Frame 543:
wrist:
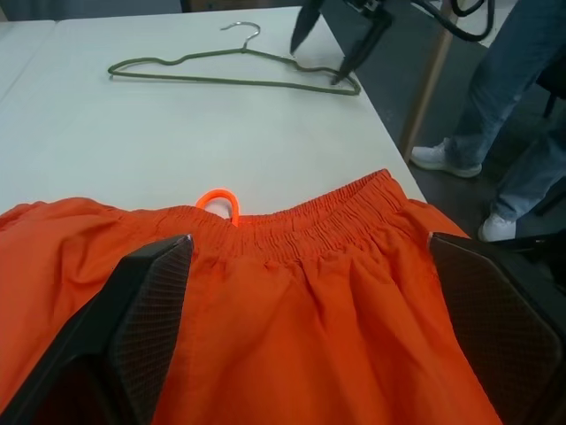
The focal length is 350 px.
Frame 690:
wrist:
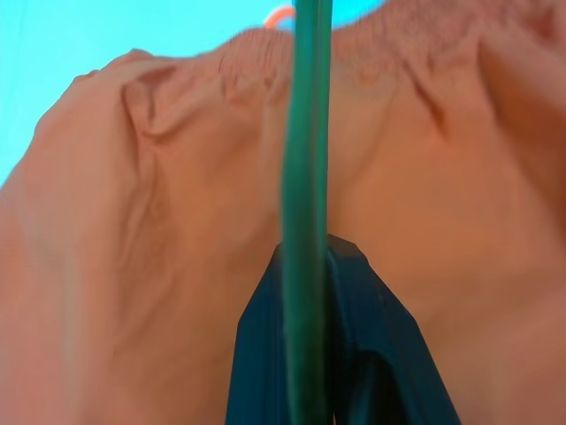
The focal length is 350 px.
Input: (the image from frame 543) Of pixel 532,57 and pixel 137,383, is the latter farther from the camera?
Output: No
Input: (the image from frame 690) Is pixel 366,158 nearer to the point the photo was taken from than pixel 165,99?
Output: Yes
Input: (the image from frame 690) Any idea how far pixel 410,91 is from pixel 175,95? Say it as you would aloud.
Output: Ten centimetres
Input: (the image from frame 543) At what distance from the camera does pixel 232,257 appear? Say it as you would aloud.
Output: Twenty centimetres
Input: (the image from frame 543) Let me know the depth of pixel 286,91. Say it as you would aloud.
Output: Thirty-seven centimetres
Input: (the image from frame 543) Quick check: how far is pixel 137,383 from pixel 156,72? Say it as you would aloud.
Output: Forty-one centimetres
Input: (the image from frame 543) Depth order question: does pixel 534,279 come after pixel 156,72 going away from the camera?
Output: No
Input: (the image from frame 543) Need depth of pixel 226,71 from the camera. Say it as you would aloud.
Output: Forty centimetres
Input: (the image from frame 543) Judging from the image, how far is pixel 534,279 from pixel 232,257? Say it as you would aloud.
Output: Sixteen centimetres
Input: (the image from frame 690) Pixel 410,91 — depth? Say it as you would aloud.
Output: Fifteen centimetres
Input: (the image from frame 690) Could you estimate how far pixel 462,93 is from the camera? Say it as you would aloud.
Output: Fourteen centimetres
